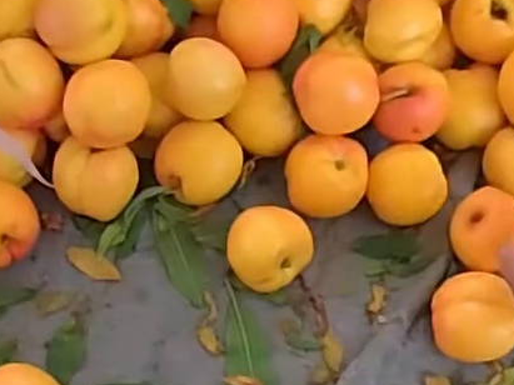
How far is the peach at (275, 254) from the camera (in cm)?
58.2
